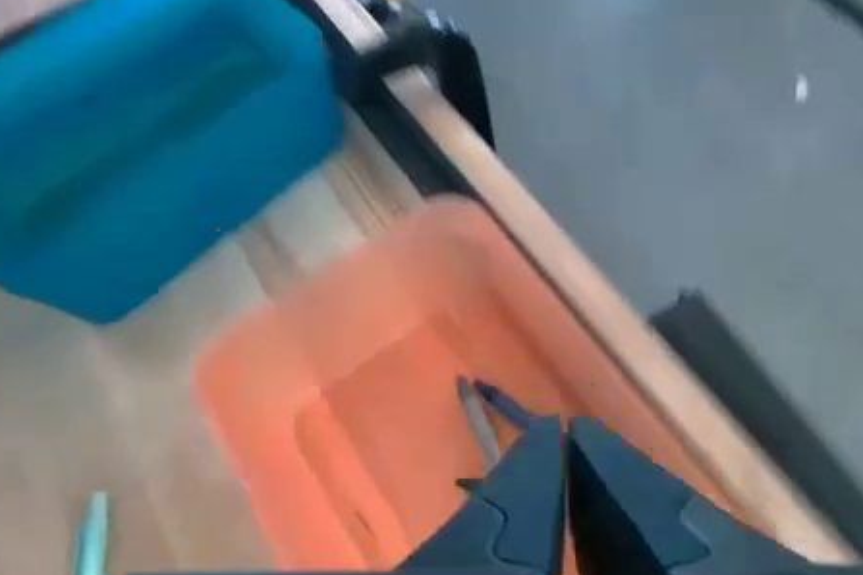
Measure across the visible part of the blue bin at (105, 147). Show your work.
Actual size ≈ 14.3 cm
Edges: (50, 20), (207, 248)
Apparent size = √((207 − 50)² + (248 − 20)²) = 277 px
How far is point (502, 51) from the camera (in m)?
1.591
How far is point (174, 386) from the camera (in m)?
0.299
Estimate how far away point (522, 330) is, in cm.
29.1
